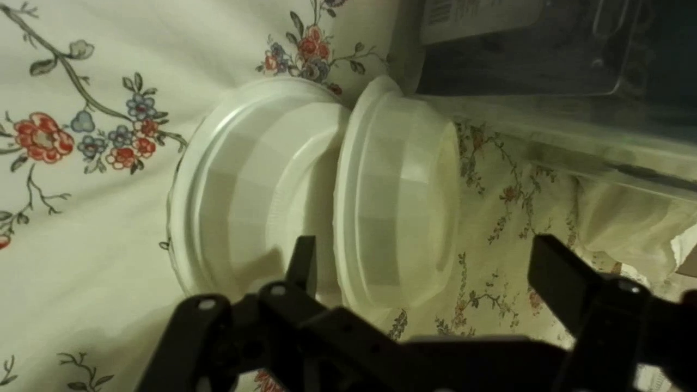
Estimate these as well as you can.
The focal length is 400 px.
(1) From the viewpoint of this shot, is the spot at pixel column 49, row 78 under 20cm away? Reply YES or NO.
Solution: YES
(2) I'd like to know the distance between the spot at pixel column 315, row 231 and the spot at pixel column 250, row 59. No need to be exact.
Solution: 8cm
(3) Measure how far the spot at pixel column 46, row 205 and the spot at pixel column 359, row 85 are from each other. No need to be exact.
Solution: 16cm
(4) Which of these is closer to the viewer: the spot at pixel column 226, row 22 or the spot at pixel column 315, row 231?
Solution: the spot at pixel column 226, row 22
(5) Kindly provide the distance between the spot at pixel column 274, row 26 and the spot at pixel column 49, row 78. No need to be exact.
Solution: 9cm
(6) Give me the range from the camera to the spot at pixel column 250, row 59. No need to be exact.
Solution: 17cm
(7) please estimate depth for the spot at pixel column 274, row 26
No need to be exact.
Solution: 18cm
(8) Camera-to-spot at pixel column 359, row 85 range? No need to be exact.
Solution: 22cm
